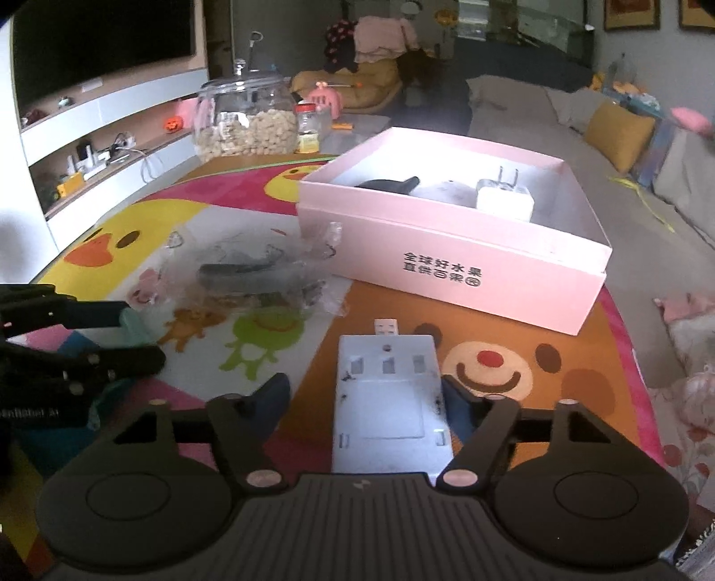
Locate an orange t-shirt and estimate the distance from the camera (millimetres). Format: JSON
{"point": null, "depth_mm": null}
